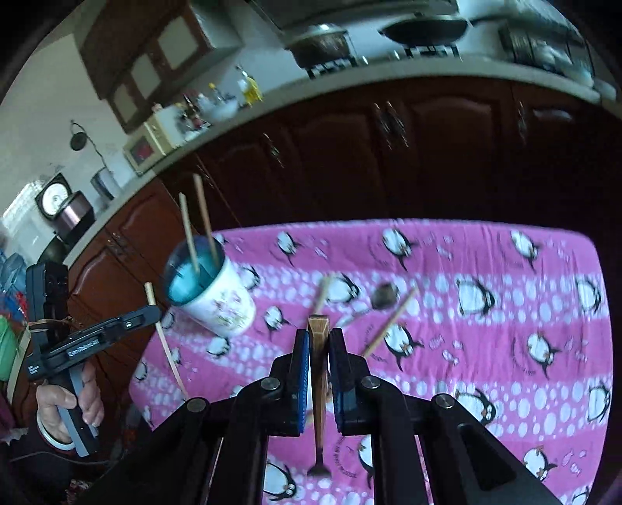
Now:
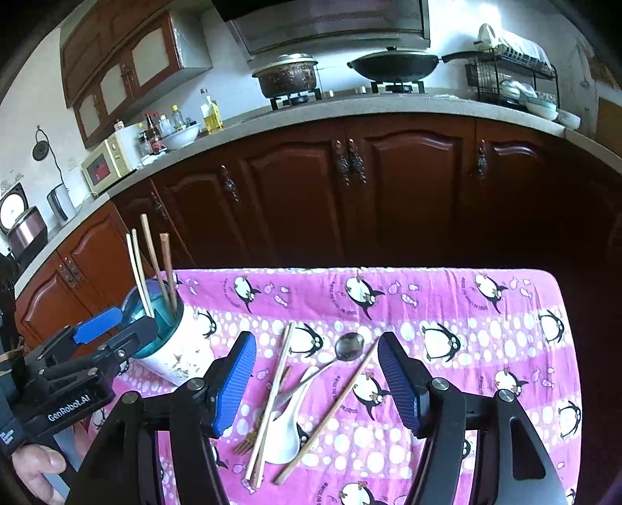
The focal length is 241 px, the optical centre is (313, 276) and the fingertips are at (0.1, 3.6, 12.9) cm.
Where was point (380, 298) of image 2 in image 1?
[415, 249]
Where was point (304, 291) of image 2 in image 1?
[343, 243]
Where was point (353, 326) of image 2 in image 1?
[389, 277]
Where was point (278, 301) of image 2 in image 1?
[319, 253]
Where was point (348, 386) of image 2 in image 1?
[380, 335]
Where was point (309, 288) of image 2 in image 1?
[348, 241]
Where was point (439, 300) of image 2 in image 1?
[474, 255]
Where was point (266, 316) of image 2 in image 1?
[307, 268]
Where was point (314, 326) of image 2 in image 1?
[351, 276]
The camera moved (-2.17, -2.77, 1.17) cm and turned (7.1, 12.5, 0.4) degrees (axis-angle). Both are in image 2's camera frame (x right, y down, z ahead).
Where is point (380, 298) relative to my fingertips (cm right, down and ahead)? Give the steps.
In image 1: (415, 249)
Lens distortion: too large to triangulate
Depth ~ 32.3 cm
Right of the camera ~ 9.2 cm
Down from the camera ~ 3.0 cm
From the fingertips = (right, down, depth) - fingertips = (9.2, 3.0, 32.3) - (0.1, 3.6, 12.9) = (9.1, -0.6, 19.4) cm
Between the fingers? no
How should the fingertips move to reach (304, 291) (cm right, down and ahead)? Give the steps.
In image 1: (343, 243)
Lens distortion: small
Corrected for the turn = (343, 243) rotated by (-7.1, -12.5, -0.4) degrees = (290, 273)
Parallax in y = 273 - 291 = -18 px
Pixels from centre = 273 - 276 = -3 px
Depth = (focal length * move down - pixels from centre * move ahead) / parallax = (241 * (-2.77) - (-3) * 1.17) / (-18) = (-667.57 - (-3.51)) / (-18) = -664.06 / (-18) = 36.9 cm
Right of the camera = (x - centre x) * depth / focal length = (304 - 313) * 36.9 / 241 = -1.4 cm
Down from the camera = (y - centre y) * depth / focal length = (291 - 276) * 36.9 / 241 = 2.3 cm
From the fingertips = (right, down, depth) - fingertips = (-1.4, 2.3, 36.9) - (0.1, 3.6, 12.9) = (-1.5, -1.3, 24.0) cm
Between the fingers? no
